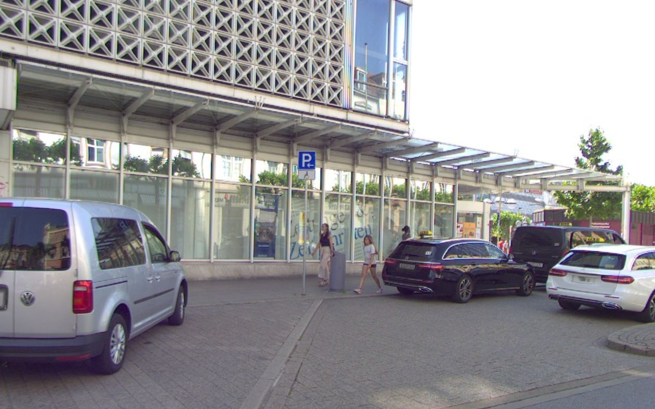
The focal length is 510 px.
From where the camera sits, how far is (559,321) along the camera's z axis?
986cm

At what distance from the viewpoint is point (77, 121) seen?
12.4 m

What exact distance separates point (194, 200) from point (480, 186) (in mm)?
13301

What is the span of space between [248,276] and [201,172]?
3450 mm

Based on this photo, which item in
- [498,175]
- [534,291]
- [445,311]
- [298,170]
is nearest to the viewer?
[445,311]

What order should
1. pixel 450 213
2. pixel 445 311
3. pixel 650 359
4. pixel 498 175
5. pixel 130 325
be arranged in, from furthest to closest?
pixel 498 175
pixel 450 213
pixel 445 311
pixel 650 359
pixel 130 325

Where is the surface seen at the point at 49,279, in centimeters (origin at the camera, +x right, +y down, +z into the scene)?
(-260, 67, 454)

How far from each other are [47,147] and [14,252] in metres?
10.5

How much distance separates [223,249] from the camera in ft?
52.3

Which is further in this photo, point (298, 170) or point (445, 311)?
point (298, 170)

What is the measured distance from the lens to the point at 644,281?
10696mm

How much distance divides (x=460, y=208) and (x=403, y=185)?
366cm

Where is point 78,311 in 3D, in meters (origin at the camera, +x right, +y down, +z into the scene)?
(-2.37, 0.98, 4.64)

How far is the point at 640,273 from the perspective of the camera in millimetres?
10719

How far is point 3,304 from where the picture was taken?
4477 millimetres

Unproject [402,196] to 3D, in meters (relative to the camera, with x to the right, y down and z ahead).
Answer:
(2.73, -0.25, 19.18)

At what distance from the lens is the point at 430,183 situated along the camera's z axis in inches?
789

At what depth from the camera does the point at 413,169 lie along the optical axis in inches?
773

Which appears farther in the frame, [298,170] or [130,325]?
[298,170]

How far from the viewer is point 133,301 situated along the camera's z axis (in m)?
5.86

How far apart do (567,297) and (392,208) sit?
29.8 feet

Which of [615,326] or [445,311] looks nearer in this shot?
[615,326]

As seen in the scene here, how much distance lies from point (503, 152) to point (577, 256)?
8.72m
